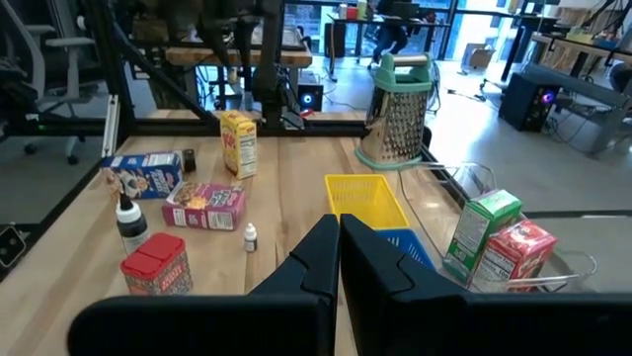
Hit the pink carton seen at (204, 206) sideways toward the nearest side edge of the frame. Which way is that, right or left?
left
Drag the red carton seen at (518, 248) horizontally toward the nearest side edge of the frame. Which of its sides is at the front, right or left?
right
